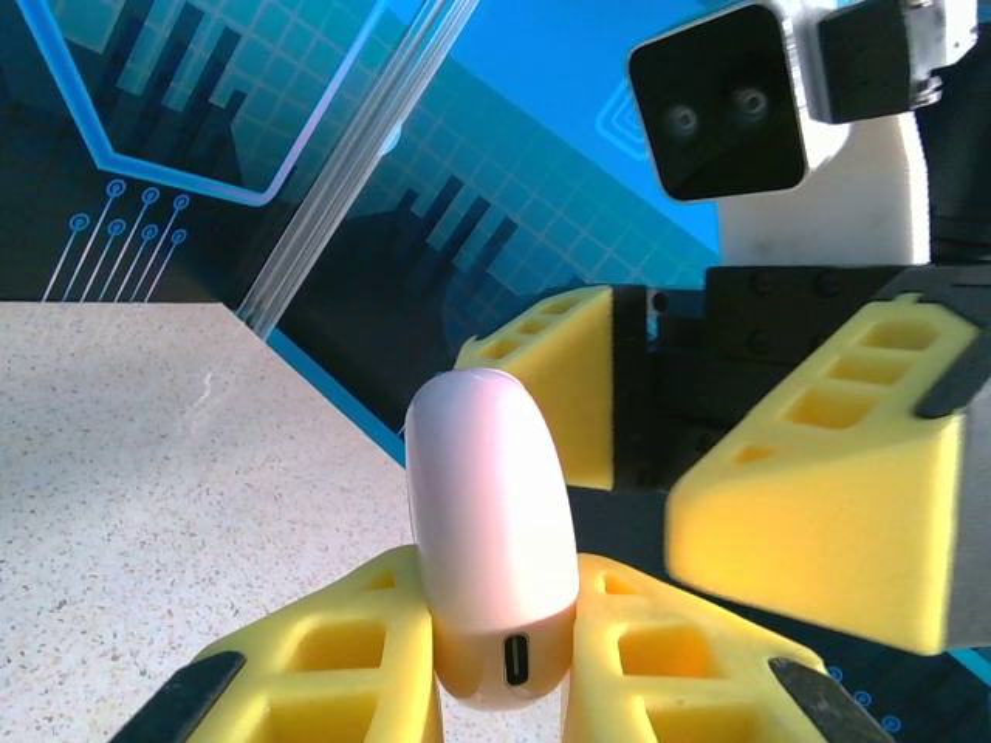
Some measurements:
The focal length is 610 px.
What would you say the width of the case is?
Width-wise, the case comes in at 1.9 cm.
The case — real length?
Judging from the image, the case is about 4.3 cm long.
